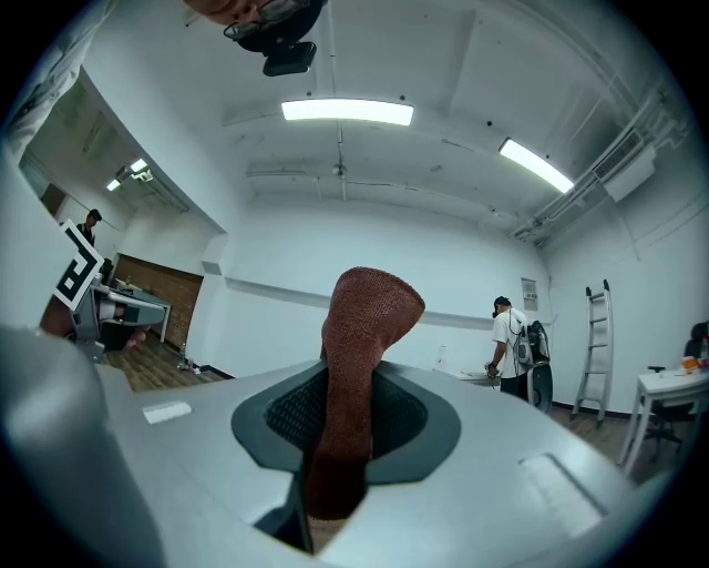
Query: between pixel [427, 184] and pixel [314, 193] which is further from camera
Result: Comparing pixel [427, 184] with pixel [314, 193], the object at greater depth is pixel [314, 193].
Query: How far from the camera would you say pixel [463, 352] is?
Result: The distance from the camera to pixel [463, 352] is 191 centimetres.
Query: How far away does pixel [435, 277] sit from the point where this was shot?
Result: From where the picture was taken, pixel [435, 277] is about 208 centimetres away.
Query: In this picture, how far from the camera is pixel [480, 250]?
Result: Pixel [480, 250] is at a depth of 222 centimetres.
Query: What depth would a depth sensor at the camera report for pixel [300, 232]?
Result: The distance from the camera to pixel [300, 232] is 229 centimetres.
Query: In this image, is pixel [237, 340] over 300 centimetres away from the camera? True or false?
Result: False
